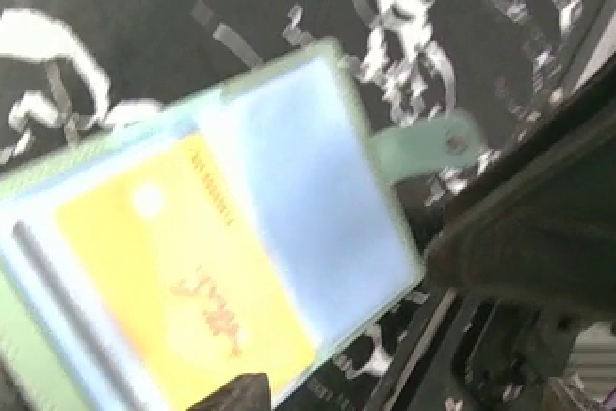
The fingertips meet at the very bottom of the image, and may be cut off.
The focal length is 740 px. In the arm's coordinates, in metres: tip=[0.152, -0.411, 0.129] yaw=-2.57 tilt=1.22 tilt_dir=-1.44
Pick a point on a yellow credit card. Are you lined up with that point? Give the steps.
Yellow credit card: pixel (174, 259)
Going straight down, the gripper lands at: (144, 399)
Offset right in the picture ≈ 0.005 m
Offset up in the picture ≈ 0.042 m
Picture right, in the arm's axes = (cos(yaw), sin(yaw)) = (cos(-2.57), sin(-2.57)) = (-0.841, -0.541)
Picture up, in the arm's axes = (-sin(yaw), cos(yaw)) = (0.541, -0.841)
Move = offset right × picture right + offset up × picture up = 0.005 × (-0.841, -0.541) + 0.042 × (0.541, -0.841) = (0.019, -0.038) m
Goal = tip + move = (0.152, -0.411) + (0.019, -0.038) = (0.171, -0.449) m
Length of the move = √(0.019² + (-0.038)²) = 0.042 m
Lined up (within 0.02 m)? 0.042 ≥ 0.02, so no
